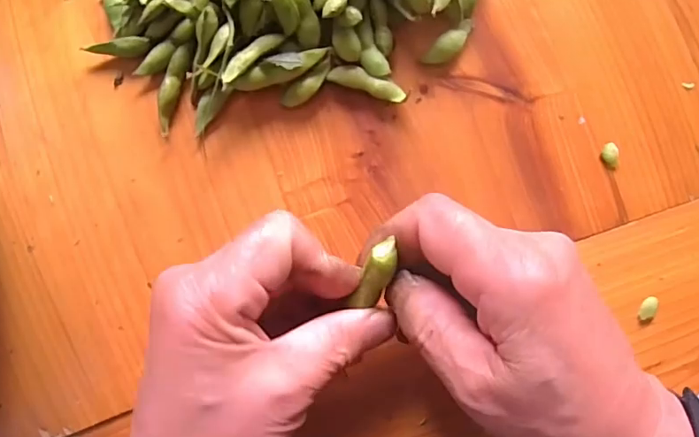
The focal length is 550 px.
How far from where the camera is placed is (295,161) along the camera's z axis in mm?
255

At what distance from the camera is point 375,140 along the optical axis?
254 millimetres

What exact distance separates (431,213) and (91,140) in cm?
17.6

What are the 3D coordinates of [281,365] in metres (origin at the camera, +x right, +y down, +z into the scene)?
(-0.024, 0.050, 0.182)

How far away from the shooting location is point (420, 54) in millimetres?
256

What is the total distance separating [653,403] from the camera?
0.177 m

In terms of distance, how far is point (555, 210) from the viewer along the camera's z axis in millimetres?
254

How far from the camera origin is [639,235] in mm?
254

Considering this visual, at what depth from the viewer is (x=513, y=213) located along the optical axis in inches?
9.96

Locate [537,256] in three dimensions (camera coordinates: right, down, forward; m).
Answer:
(0.062, 0.011, 0.174)

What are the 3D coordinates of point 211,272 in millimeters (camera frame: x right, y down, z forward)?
(-46, 17, 176)

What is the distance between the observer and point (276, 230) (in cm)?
18.6

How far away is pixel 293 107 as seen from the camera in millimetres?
254
